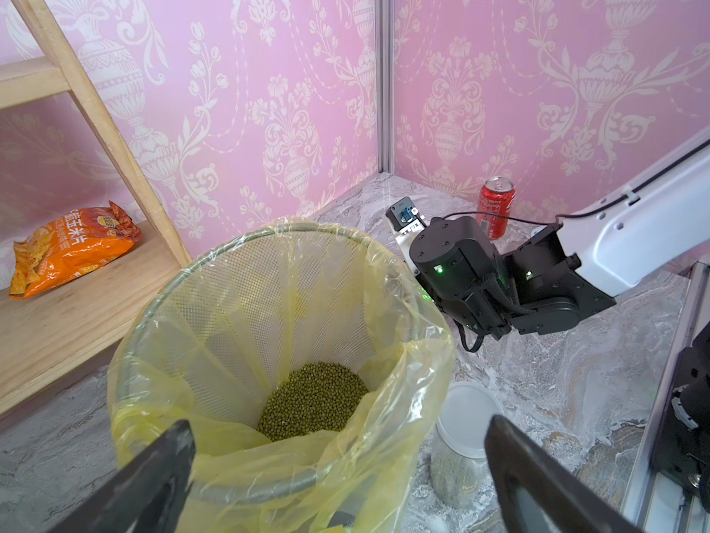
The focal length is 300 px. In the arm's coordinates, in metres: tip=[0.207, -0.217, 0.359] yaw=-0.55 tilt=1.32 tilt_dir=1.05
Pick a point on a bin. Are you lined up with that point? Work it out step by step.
Bin: at (268, 287)
Going straight down, the gripper lands at: (362, 520)
Gap right in the picture ≈ -0.100 m
Gap up in the picture ≈ 0.209 m
Picture right, in the arm's axes = (cos(yaw), sin(yaw)) = (cos(-0.55), sin(-0.55)) = (0.853, -0.523)
Picture up, in the arm's axes = (-sin(yaw), cos(yaw)) = (0.523, 0.853)
Move = gap right × picture right + gap up × picture up = -0.100 × (0.853, -0.523) + 0.209 × (0.523, 0.853) = (0.024, 0.231) m
Goal = tip + move = (0.207, -0.217) + (0.024, 0.231) = (0.231, 0.014) m
Length of the move = √(0.024² + 0.231²) = 0.232 m
Lined up (within 0.02 m)? 0.232 ≥ 0.02, so no
